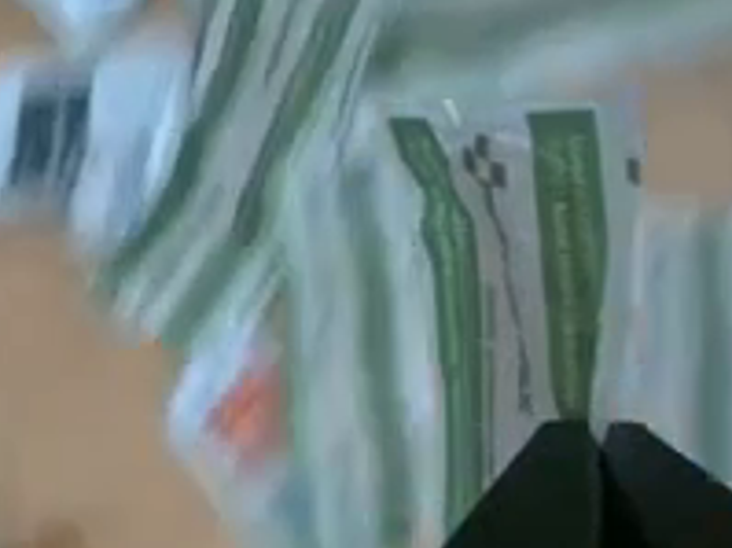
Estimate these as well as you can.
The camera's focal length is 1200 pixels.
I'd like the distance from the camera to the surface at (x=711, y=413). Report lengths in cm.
19.9 cm
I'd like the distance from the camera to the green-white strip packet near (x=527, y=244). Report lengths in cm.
21.8 cm
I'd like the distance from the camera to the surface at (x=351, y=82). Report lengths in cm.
23.7 cm
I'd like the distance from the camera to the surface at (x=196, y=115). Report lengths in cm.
25.3 cm
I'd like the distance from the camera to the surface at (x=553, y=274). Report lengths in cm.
21.5 cm
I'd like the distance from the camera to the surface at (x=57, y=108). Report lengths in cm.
27.0 cm
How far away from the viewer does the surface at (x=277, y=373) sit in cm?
23.1 cm
